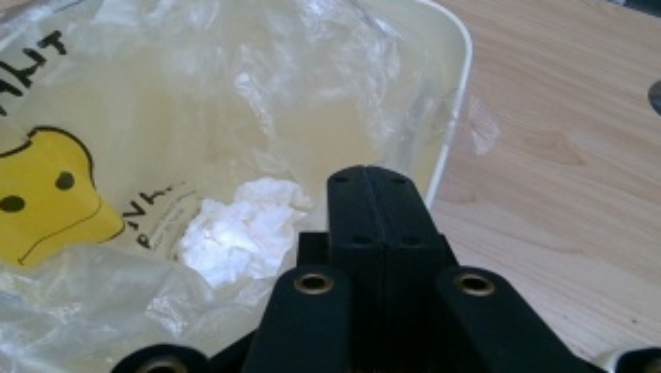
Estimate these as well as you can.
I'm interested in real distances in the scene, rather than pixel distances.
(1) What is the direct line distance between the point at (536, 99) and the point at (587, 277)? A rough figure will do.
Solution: 5 inches.
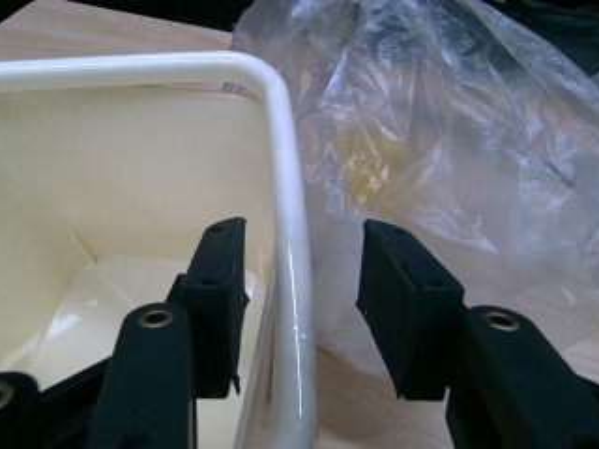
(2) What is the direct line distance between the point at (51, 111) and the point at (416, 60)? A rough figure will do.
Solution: 7 inches.
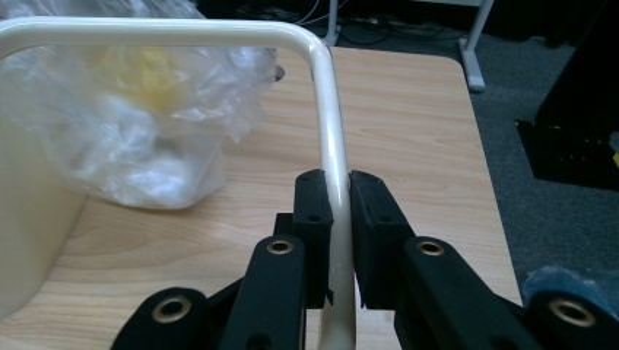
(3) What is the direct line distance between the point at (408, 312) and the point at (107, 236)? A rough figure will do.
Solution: 10 inches.
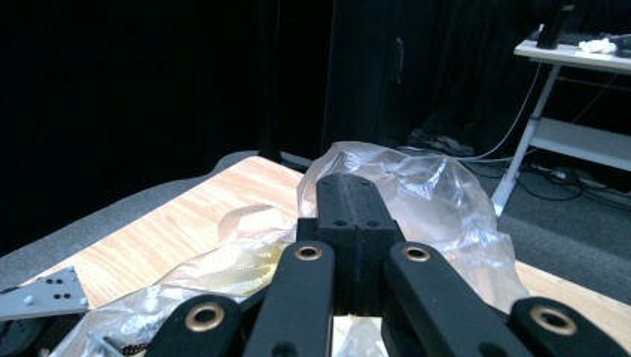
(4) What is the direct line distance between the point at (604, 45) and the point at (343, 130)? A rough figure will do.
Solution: 40 inches.
